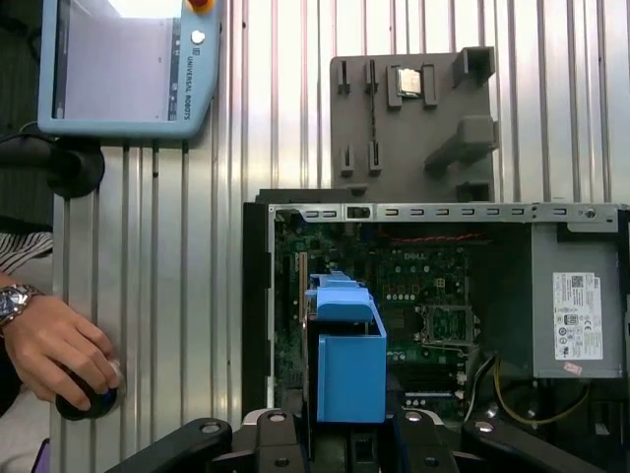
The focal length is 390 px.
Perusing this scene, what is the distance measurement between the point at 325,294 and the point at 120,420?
50.7cm

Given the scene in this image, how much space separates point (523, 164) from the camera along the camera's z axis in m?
0.51

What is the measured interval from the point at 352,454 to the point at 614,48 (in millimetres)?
651

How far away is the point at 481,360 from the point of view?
491mm

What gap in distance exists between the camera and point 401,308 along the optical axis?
1.601 ft

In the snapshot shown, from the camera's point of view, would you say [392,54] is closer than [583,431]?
No

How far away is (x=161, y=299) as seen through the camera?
0.51m

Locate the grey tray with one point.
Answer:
[414,107]

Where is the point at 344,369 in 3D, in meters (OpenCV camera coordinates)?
(0.009, 0.038, 0.115)

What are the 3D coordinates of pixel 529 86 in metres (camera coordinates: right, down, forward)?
(0.291, -0.208, 0.519)

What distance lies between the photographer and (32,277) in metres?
0.73

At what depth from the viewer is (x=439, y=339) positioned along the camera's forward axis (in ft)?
1.57

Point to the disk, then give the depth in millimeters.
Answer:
(345, 365), 115 millimeters

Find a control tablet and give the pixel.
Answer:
(129, 70)

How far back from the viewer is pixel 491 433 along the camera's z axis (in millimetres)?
106

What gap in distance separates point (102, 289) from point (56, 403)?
143mm

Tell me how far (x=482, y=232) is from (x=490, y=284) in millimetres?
107

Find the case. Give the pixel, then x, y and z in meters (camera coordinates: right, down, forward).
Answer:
(433, 211), at (0.104, -0.025, 0.336)

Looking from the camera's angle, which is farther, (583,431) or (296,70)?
(296,70)

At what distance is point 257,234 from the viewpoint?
0.34m

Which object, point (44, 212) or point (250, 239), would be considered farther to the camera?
point (44, 212)
